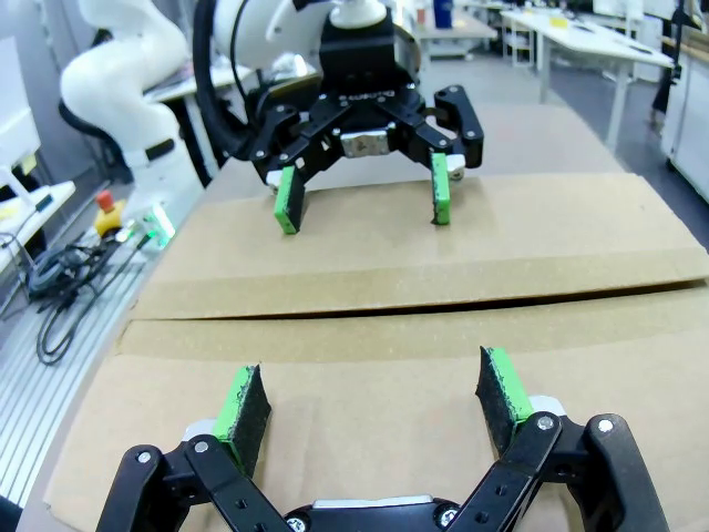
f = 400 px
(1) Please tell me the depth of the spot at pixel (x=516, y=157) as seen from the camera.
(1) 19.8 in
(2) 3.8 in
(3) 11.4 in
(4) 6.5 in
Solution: (1)
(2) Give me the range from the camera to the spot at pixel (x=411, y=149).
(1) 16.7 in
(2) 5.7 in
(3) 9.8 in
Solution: (3)
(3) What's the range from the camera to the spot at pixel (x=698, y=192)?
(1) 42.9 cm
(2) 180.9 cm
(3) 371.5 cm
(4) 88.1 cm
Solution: (2)
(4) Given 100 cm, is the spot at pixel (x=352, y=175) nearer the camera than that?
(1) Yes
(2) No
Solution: (1)
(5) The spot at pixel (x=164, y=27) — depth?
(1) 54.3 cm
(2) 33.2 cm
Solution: (1)
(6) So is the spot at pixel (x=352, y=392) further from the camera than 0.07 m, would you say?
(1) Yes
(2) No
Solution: (1)
